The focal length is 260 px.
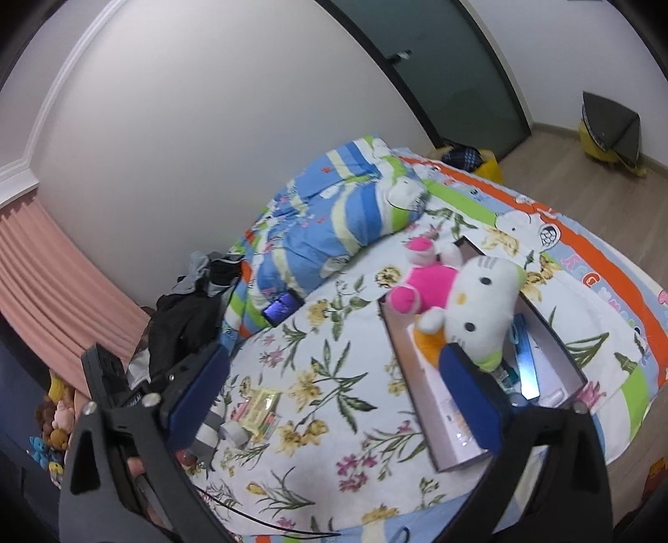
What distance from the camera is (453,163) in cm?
107.9

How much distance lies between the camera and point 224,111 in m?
1.033

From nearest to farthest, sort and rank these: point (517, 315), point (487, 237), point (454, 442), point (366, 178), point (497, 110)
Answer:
point (454, 442)
point (517, 315)
point (487, 237)
point (366, 178)
point (497, 110)

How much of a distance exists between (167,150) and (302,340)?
1.232 m

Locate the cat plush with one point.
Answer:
(471, 309)

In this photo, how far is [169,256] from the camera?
137.1cm

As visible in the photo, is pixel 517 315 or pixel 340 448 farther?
pixel 340 448

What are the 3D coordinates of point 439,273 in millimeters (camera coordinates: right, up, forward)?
(134, -2, 312)

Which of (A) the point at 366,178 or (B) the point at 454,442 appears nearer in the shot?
(B) the point at 454,442

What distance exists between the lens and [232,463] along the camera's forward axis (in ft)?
1.791

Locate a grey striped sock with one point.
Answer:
(208,430)

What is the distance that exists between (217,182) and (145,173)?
0.474 meters

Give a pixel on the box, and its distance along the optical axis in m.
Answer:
(416, 394), 0.307 m

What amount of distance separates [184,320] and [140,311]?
3.273 ft

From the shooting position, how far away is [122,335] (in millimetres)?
1166

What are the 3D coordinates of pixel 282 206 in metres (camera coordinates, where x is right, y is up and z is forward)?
(-0.256, 0.310, 1.182)

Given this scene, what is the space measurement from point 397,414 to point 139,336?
5.644 ft

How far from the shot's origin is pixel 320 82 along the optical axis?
1.046 meters

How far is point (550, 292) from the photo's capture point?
0.325 meters

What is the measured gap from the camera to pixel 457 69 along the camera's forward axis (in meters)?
1.055
